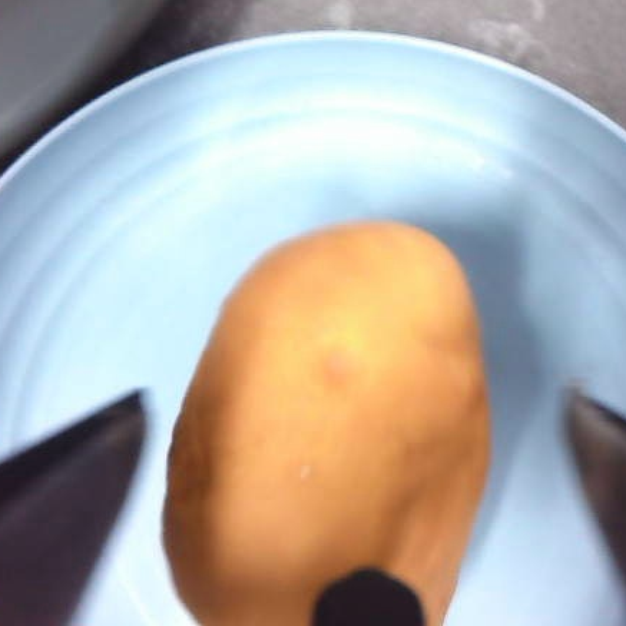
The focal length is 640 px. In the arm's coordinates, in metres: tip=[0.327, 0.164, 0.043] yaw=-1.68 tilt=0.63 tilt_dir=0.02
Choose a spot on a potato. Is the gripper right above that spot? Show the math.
Potato: at (328, 454)
Going straight down, the gripper lands at: (357, 404)
Gap right in the image ≈ -0.002 m
Gap up in the image ≈ -0.010 m
Image right, in the arm's axes = (cos(yaw), sin(yaw)) = (cos(-1.68), sin(-1.68)) = (-0.109, -0.994)
Image up, in the arm's axes = (-sin(yaw), cos(yaw)) = (0.994, -0.109)
Move = gap right × image right + gap up × image up = -0.002 × (-0.109, -0.994) + (-0.010) × (0.994, -0.109) = (-0.010, 0.003) m
Goal = tip + move = (0.327, 0.164) + (-0.010, 0.003) = (0.317, 0.167) m
Length of the move = √((-0.010)² + 0.003²) = 0.010 m
Lined up (within 0.02 m)? 0.010 < 0.02, so yes
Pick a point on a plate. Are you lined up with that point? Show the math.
Plate: at (80, 282)
Going straight down, the gripper lands at: (357, 404)
Gap right in the image ≈ -0.075 m
Gap up in the image ≈ 0.032 m
Image right, in the arm's axes = (cos(yaw), sin(yaw)) = (cos(-1.68), sin(-1.68)) = (-0.109, -0.994)
Image up, in the arm's axes = (-sin(yaw), cos(yaw)) = (0.994, -0.109)
Move = gap right × image right + gap up × image up = -0.075 × (-0.109, -0.994) + 0.032 × (0.994, -0.109) = (0.040, 0.071) m
Goal = tip + move = (0.327, 0.164) + (0.040, 0.071) = (0.367, 0.235) m
Length of the move = √(0.040² + 0.071²) = 0.081 m
Lined up (within 0.02 m)? 0.081 ≥ 0.02, so no
